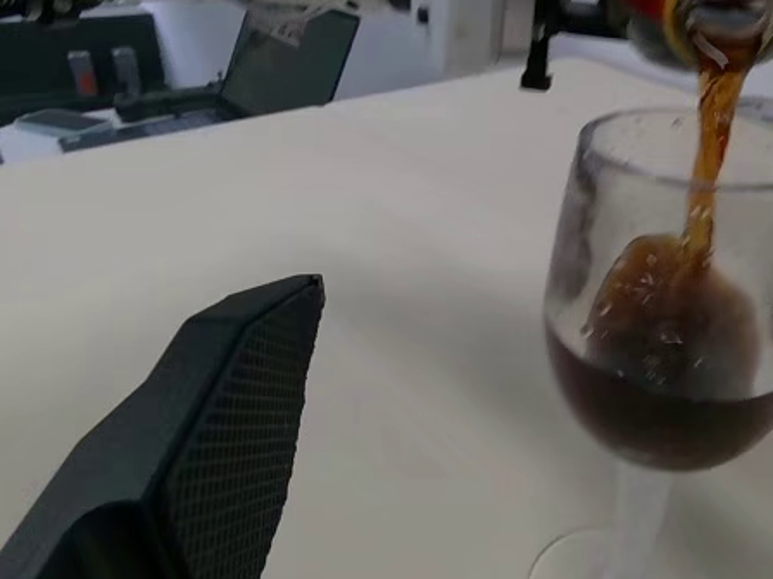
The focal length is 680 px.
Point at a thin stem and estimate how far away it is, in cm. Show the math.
Pixel: (634, 540)
Edges: (612, 539), (654, 545)
Size in the image = √((654 − 612)² + (545 − 539)²) = 42 px
Actual size ≈ 1.4 cm
Depth = focal length × actual size ÷ size in the image = 680 × 1.4 ÷ 42 = 22.7 cm
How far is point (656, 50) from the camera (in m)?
0.20
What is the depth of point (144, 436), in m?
0.06
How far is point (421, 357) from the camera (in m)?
0.36
